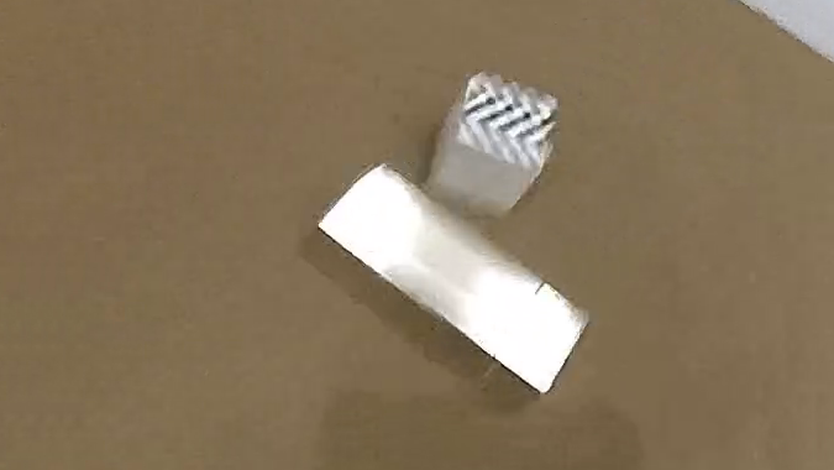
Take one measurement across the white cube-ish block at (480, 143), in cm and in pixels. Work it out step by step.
True size ≈ 3.7 cm
Endpoints: (439, 129), (544, 166)
Size in pixels = sqrt((544 - 439)^2 + (166 - 129)^2) = 111 px
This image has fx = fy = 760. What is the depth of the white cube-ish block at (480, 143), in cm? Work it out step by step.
Depth = focal length * true size / size in pixels = 760 * 3.7 / 111 = 25.3 cm
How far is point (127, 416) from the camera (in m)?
0.185
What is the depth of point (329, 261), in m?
0.228
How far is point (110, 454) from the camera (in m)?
0.179
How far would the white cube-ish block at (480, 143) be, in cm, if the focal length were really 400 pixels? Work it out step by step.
Depth = focal length * true size / size in pixels = 400 * 3.7 / 111 = 13.3 cm
